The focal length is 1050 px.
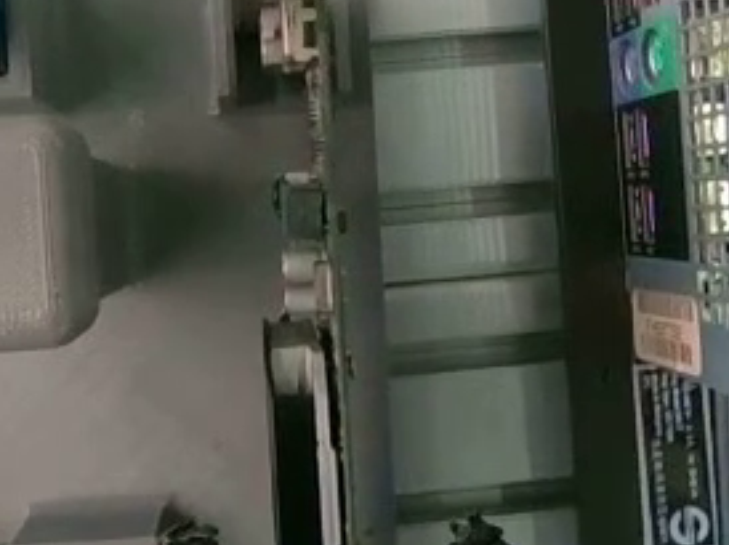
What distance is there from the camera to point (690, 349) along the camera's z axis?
0.757 feet

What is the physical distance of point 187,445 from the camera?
268 mm

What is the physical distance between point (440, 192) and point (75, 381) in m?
0.106

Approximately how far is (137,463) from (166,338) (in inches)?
1.31

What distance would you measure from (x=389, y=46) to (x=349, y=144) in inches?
1.15

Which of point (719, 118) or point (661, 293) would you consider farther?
point (661, 293)

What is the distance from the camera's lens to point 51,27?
24.1 centimetres

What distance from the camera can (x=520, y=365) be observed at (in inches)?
11.06

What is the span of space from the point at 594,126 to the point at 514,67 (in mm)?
29

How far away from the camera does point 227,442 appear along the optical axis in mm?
269

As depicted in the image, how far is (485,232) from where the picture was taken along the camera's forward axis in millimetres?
278

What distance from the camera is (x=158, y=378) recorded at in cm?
26.6

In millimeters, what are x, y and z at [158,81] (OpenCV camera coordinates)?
(-53, -49, 263)

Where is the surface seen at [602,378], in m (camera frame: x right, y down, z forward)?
(0.059, 0.026, 0.266)

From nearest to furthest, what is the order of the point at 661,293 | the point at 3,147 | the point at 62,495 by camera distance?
1. the point at 3,147
2. the point at 661,293
3. the point at 62,495

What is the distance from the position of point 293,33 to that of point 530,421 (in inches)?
5.40

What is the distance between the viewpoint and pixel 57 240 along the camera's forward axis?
4.91 inches

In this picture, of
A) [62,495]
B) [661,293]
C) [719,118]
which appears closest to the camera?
[719,118]

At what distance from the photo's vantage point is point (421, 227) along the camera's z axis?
27.7cm

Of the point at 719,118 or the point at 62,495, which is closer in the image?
the point at 719,118

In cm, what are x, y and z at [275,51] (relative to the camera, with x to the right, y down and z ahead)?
(-1.8, -4.4, 20.7)

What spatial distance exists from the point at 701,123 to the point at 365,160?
8.5 cm

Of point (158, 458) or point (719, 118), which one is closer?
point (719, 118)
